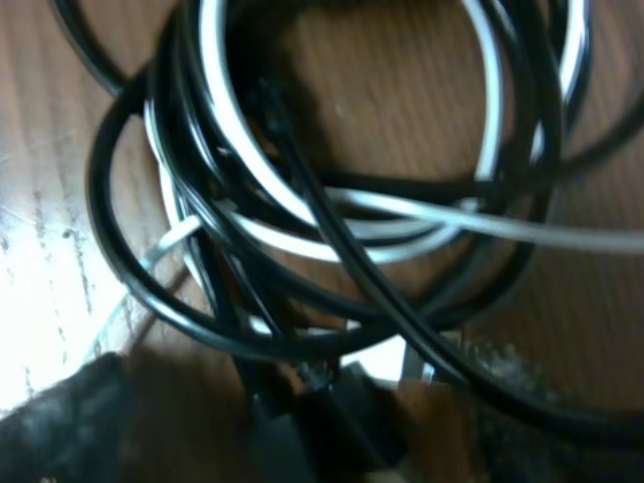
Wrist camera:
depth reading for the point at column 511, row 51 (inches): 4.3
depth reading for the point at column 409, row 175 (inches): 4.3
depth reading for the point at column 613, row 393 (inches): 4.5
depth reading for the point at column 291, row 443 (inches): 3.8
depth reading for the point at column 89, row 267 (inches): 3.8
